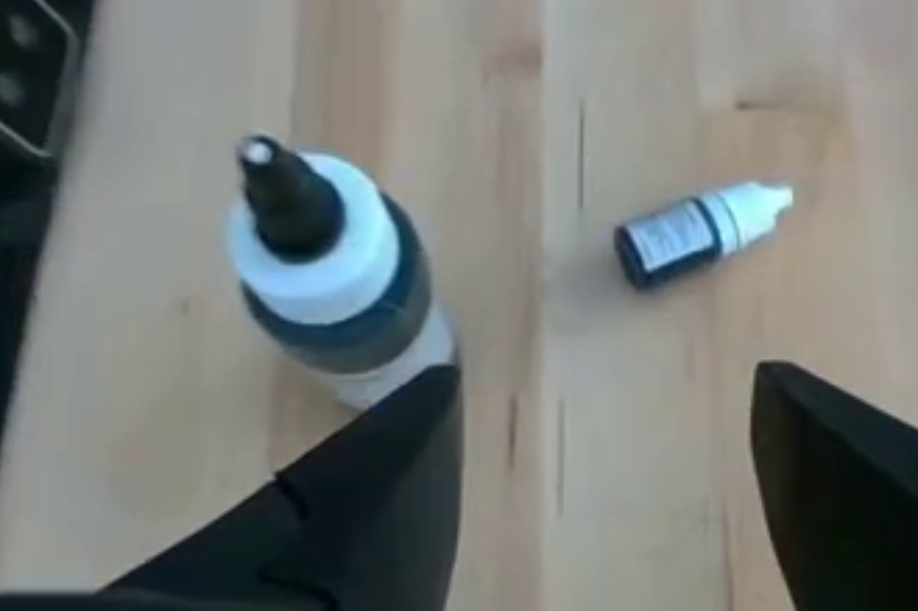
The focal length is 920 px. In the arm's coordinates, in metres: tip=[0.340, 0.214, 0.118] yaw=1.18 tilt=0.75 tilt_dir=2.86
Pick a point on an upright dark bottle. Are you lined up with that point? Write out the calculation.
Upright dark bottle: pixel (325, 277)
Spot straight below the gripper: (635, 529)
Offset right in the picture: about -0.050 m
Offset up in the picture: about 0.030 m
Picture right, in the arm's axes = (cos(yaw), sin(yaw)) = (cos(1.18), sin(1.18)) = (0.381, 0.925)
Picture up, in the arm's axes = (-sin(yaw), cos(yaw)) = (-0.925, 0.381)
Move = offset right * picture right + offset up * picture up = -0.050 * (0.381, 0.925) + 0.030 * (-0.925, 0.381) = (-0.047, -0.035) m
Target = tip + move = (0.340, 0.214) + (-0.047, -0.035) = (0.293, 0.179) m
Distance to move = sqrt((-0.047)^2 + (-0.035)^2) = 0.059 m
Lined up (within 0.02 m)? 0.059 >= 0.02, so no
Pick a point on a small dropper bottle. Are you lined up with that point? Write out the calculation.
Small dropper bottle: pixel (701, 238)
Spot straight below the gripper: (635, 529)
Offset right in the picture: about 0.020 m
Offset up in the picture: about 0.071 m
Picture right, in the arm's axes = (cos(yaw), sin(yaw)) = (cos(1.18), sin(1.18)) = (0.381, 0.925)
Picture up, in the arm's axes = (-sin(yaw), cos(yaw)) = (-0.925, 0.381)
Move = offset right * picture right + offset up * picture up = 0.020 * (0.381, 0.925) + 0.071 * (-0.925, 0.381) = (-0.058, 0.046) m
Target = tip + move = (0.340, 0.214) + (-0.058, 0.046) = (0.282, 0.260) m
Distance to move = sqrt((-0.058)^2 + 0.046^2) = 0.074 m
Lined up (within 0.02 m)? 0.074 >= 0.02, so no
